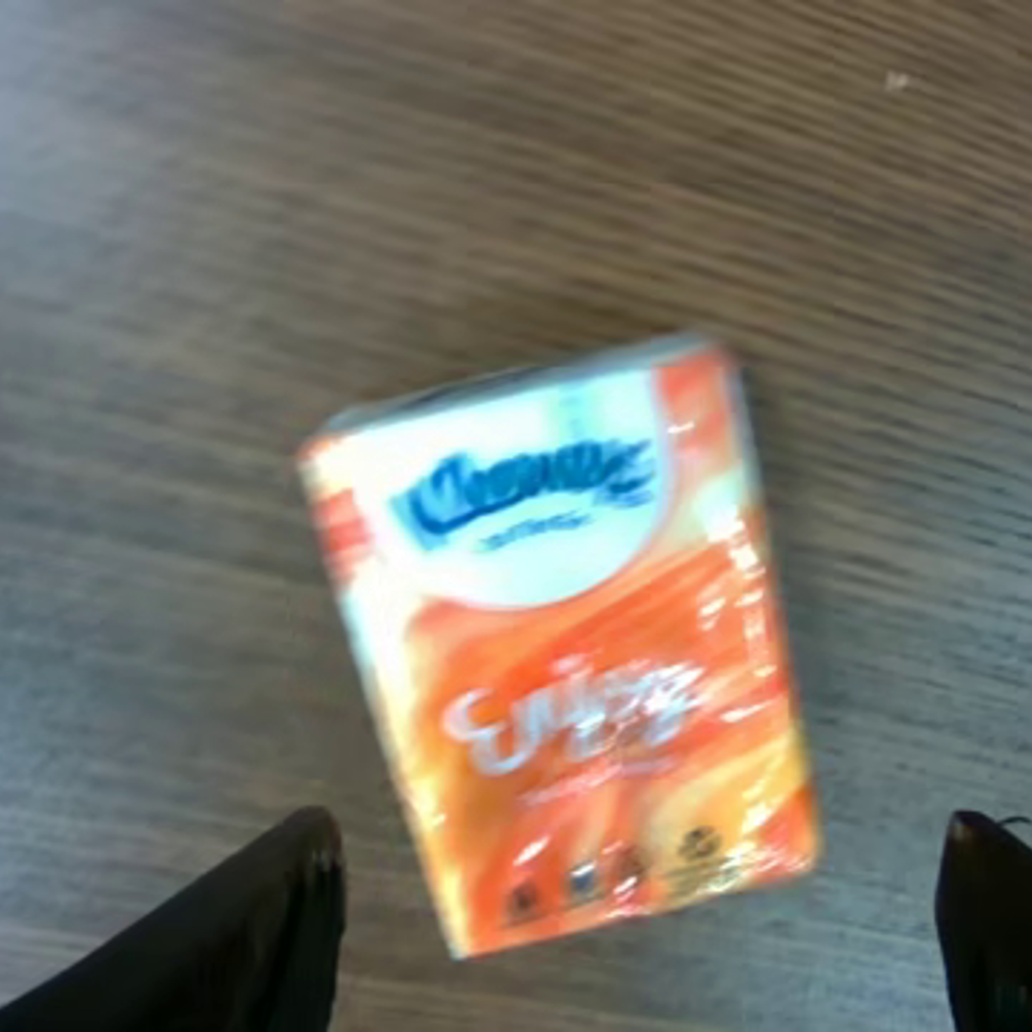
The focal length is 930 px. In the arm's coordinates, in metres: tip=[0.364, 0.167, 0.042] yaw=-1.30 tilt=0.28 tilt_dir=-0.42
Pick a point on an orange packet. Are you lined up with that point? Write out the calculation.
Orange packet: pixel (540, 514)
Spot straight below the gripper: (605, 741)
Error right in the image: about -0.008 m
Error up in the image: about 0.030 m
Image right, in the arm's axes = (cos(yaw), sin(yaw)) = (cos(-1.30), sin(-1.30)) = (0.267, -0.964)
Image up, in the arm's axes = (-sin(yaw), cos(yaw)) = (0.964, 0.267)
Move = error right * image right + error up * image up = -0.008 * (0.267, -0.964) + 0.030 * (0.964, 0.267) = (0.027, 0.016) m
New position = tip + move = (0.364, 0.167) + (0.027, 0.016) = (0.391, 0.183) m
Distance to move = sqrt(0.027^2 + 0.016^2) = 0.031 m
Lined up (within 0.02 m)? 0.031 >= 0.02, so no
